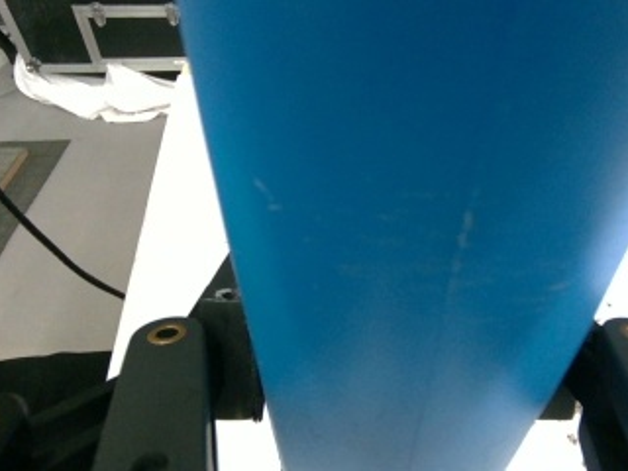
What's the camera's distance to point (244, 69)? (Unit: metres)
0.038
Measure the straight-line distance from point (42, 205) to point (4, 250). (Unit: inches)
7.8
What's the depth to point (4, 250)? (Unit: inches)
49.1
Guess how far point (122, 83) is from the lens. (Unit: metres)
1.794
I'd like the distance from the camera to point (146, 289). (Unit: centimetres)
27.2
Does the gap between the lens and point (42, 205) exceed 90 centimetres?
yep
